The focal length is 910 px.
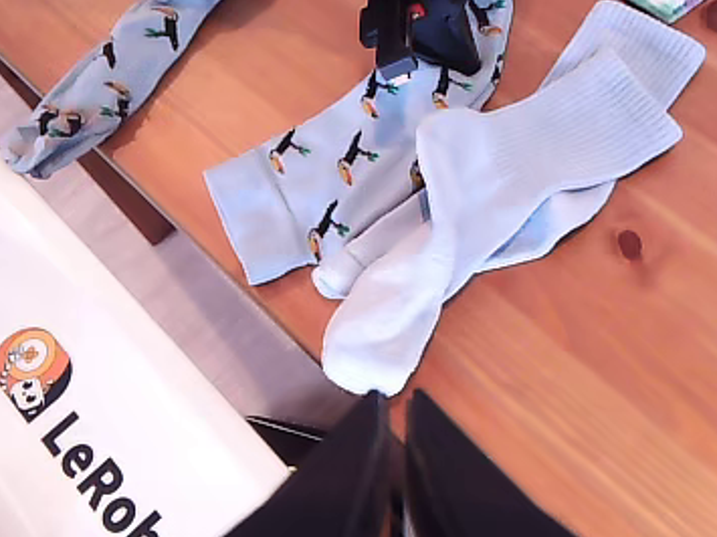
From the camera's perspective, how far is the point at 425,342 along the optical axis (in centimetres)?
41.4

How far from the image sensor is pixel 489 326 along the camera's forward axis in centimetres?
45.2

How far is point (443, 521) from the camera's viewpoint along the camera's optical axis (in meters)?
0.09

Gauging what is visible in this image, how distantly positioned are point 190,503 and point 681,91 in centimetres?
32.7

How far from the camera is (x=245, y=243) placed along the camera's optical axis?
48.3cm

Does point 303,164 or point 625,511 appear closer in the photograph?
point 625,511

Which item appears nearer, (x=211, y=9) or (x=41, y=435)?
(x=41, y=435)

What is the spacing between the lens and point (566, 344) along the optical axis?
442 millimetres

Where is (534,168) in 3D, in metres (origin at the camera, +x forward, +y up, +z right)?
(0.459, 0.051, 0.089)

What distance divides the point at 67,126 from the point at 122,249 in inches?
34.57

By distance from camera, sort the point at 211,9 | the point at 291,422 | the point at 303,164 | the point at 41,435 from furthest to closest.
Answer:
1. the point at 291,422
2. the point at 211,9
3. the point at 303,164
4. the point at 41,435

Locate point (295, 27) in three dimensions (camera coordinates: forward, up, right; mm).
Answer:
(553, 147, -38)

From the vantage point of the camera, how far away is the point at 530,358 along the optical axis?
0.44m

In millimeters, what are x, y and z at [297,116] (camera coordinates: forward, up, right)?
(525, 88, -35)

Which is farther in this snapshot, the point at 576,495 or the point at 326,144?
the point at 326,144

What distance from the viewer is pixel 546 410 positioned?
1.412 feet

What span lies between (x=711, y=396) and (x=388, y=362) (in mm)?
150

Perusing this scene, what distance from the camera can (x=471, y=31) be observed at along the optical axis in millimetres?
481

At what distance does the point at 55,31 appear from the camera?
1.917ft

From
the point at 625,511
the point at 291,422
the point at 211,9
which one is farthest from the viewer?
the point at 291,422

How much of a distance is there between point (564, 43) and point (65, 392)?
1.072 feet

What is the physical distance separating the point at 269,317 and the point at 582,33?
23.1cm

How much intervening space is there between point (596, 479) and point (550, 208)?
12.9cm
